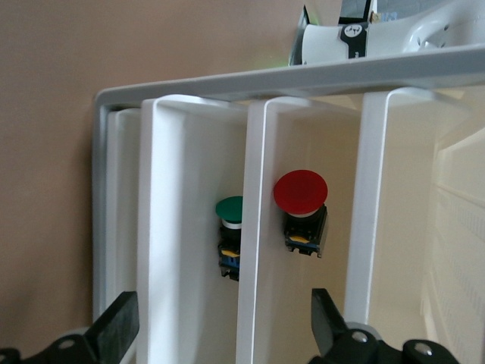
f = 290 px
Tell me how far into the scene the red-capped button located at 300,192 sits, measured from the camera. Use cm. Answer: 20.8 centimeters
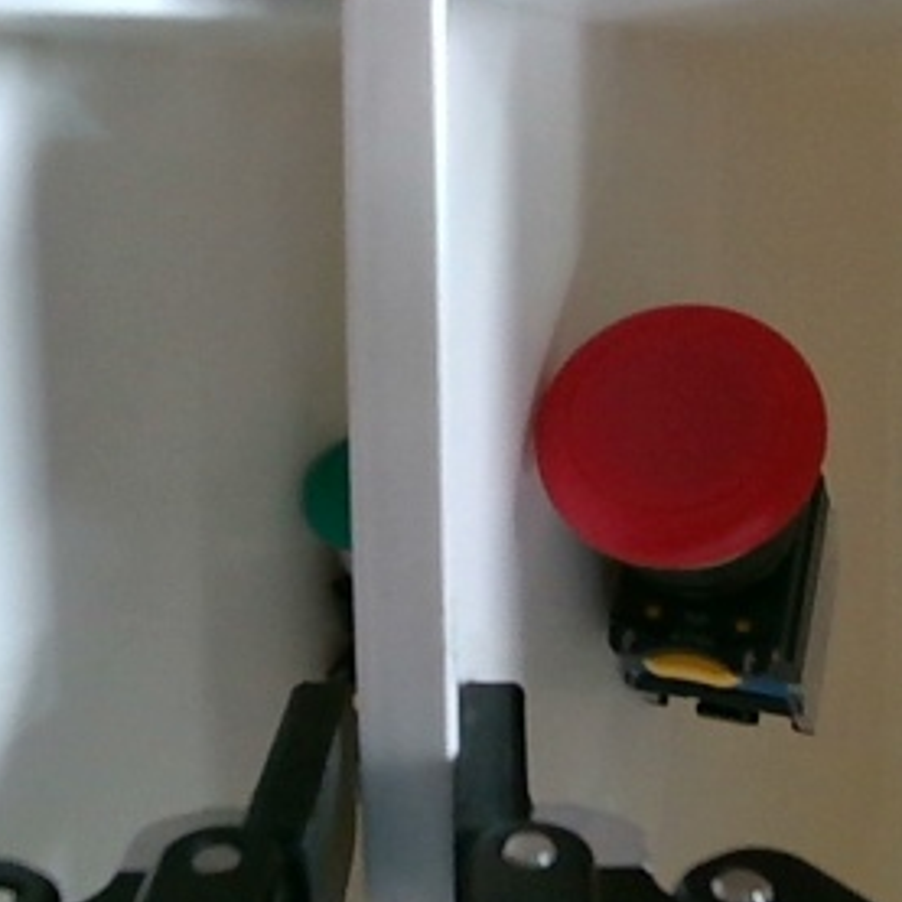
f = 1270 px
Tell me how far into the scene the red-capped button sits, measured from the camera. Use cm. Answer: 17.5 centimeters
